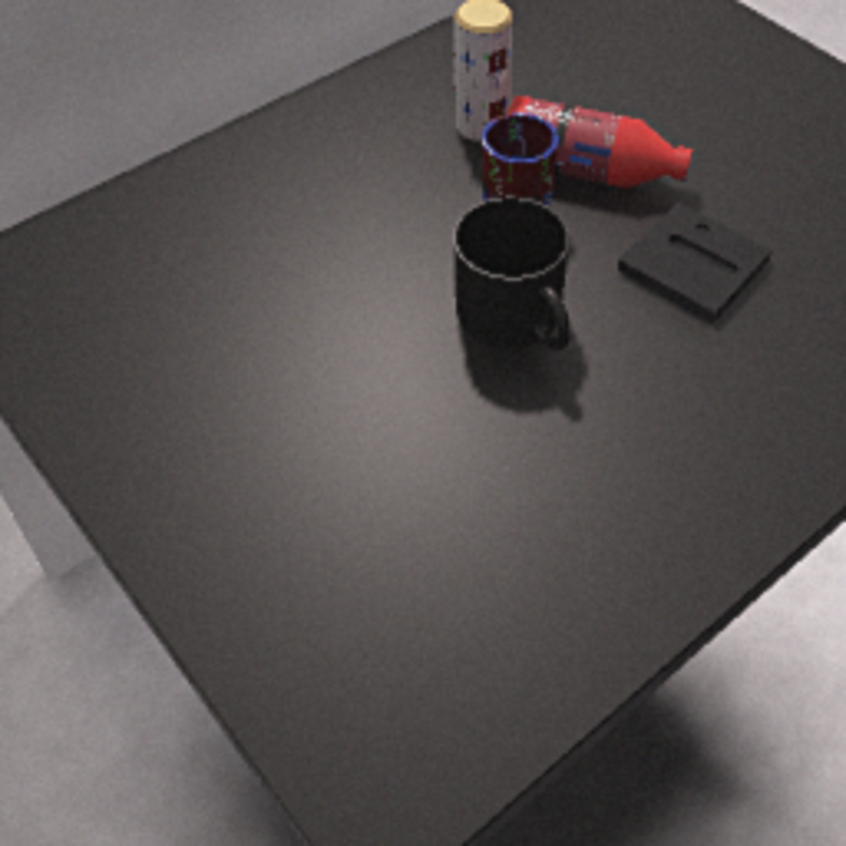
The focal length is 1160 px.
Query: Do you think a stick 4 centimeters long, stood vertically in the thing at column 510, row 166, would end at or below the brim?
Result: yes
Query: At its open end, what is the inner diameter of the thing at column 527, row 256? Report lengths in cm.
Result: 9
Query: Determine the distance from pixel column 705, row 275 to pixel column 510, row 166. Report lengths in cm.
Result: 19
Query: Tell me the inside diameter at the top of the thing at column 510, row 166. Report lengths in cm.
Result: 6
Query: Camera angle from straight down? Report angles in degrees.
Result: 36
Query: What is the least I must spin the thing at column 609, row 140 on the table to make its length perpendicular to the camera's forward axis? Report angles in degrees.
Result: 19
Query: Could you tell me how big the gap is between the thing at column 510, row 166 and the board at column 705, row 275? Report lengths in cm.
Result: 9
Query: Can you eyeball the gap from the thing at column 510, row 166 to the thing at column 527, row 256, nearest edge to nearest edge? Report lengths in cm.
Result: 4
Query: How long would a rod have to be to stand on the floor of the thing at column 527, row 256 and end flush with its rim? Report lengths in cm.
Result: 8
